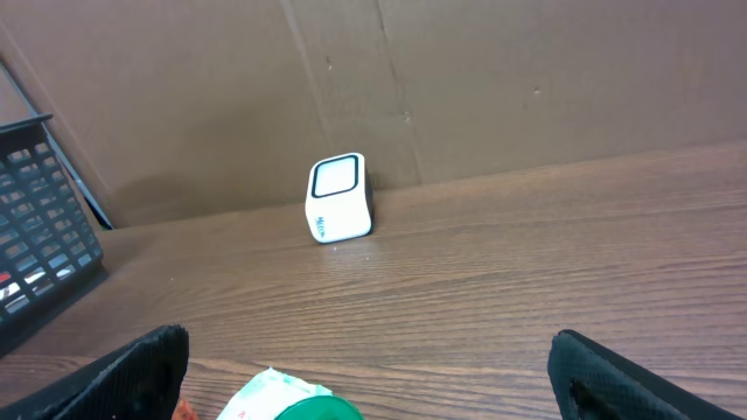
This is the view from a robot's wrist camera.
Sideways, where's the pale green crinkled plastic packet compared to the fingertips in cm? Answer in JSON. Count right as positive.
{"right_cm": -7.4}
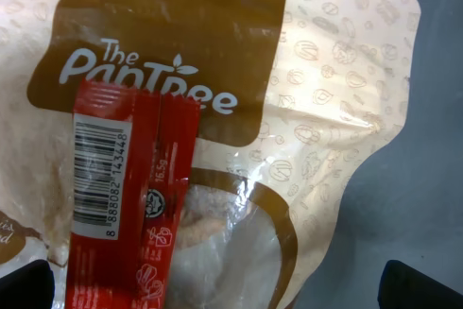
Sideways, where's the red packet at x=117, y=111 compared to the fingertips in cm? Answer in JSON. Count right as positive.
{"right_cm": -2.4}
